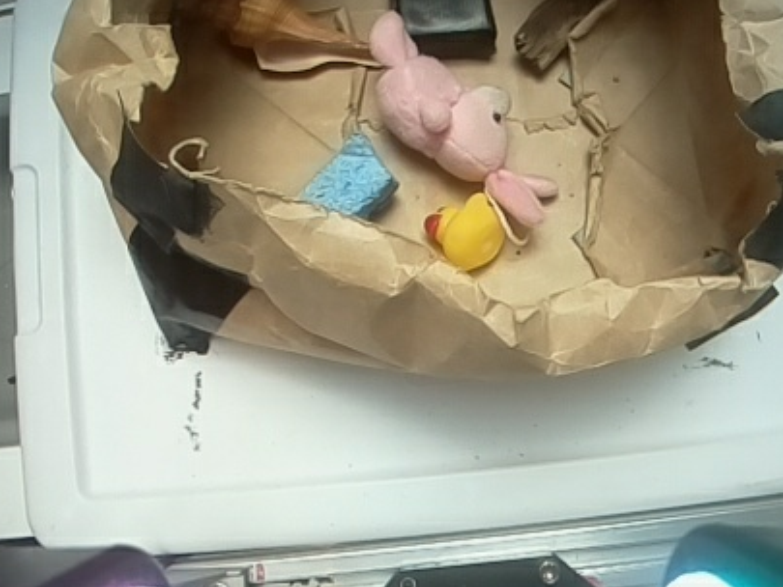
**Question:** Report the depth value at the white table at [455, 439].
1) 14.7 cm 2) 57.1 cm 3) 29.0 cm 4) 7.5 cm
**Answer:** 3) 29.0 cm

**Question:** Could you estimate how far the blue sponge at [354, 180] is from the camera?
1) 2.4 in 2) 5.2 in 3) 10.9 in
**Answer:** 3) 10.9 in

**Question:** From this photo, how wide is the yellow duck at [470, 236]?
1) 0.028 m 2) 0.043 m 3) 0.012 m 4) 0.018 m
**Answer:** 1) 0.028 m

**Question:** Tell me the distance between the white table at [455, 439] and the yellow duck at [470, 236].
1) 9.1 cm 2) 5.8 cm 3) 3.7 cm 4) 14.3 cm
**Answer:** 1) 9.1 cm

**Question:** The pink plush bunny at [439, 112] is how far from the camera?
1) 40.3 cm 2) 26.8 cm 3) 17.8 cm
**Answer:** 2) 26.8 cm

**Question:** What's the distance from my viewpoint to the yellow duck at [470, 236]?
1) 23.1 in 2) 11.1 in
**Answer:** 2) 11.1 in

